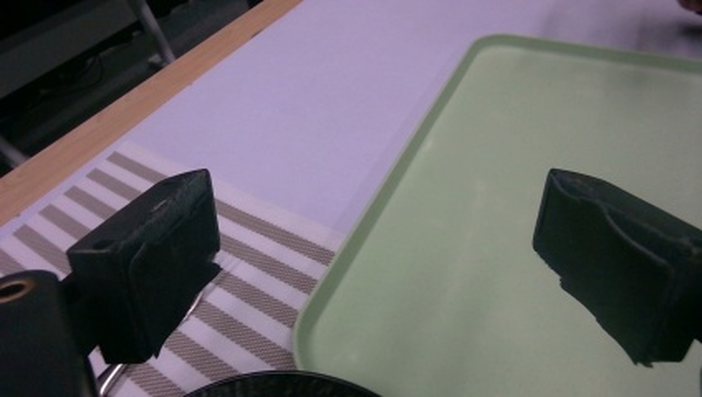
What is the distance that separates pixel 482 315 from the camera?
20.7 cm

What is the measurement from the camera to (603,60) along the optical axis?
0.344 metres

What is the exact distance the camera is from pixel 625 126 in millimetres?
290

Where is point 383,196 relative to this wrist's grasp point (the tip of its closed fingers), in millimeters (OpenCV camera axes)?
(13, -4, 149)

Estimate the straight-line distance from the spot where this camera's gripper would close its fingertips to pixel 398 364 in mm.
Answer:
122

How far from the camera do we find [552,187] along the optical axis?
0.278ft

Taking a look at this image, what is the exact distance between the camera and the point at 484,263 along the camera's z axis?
0.744 feet

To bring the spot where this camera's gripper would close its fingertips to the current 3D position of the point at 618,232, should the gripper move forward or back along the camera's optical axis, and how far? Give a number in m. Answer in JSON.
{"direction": "back", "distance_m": 0.043}

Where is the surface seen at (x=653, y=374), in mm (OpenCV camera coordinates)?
(152, 89, 180)

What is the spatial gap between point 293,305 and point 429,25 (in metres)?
0.373

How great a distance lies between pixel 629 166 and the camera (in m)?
0.264

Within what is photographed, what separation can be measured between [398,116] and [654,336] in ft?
0.935

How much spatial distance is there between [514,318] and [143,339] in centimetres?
19.6

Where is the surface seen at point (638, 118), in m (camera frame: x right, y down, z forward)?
(0.237, -0.067, 0.294)

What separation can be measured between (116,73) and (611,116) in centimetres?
206.7

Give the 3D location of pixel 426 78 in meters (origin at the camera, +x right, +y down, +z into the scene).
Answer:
(0.076, -0.122, 0.364)

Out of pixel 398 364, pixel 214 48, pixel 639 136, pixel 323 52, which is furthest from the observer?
pixel 214 48

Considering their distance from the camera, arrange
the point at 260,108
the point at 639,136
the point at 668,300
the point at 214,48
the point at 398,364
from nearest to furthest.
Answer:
1. the point at 668,300
2. the point at 398,364
3. the point at 639,136
4. the point at 260,108
5. the point at 214,48

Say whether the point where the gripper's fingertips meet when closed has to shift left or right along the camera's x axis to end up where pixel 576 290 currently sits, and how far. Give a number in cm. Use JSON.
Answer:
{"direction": "right", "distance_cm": 4.1}

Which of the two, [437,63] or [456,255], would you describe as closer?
[456,255]

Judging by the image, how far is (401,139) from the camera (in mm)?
309

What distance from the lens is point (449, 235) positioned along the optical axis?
24.2 cm

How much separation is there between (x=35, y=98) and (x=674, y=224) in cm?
220.7

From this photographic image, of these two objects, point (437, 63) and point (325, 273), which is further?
point (437, 63)

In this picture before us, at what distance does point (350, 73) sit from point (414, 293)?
25.7 cm

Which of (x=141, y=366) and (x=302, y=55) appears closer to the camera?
(x=141, y=366)

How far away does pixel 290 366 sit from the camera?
199 millimetres
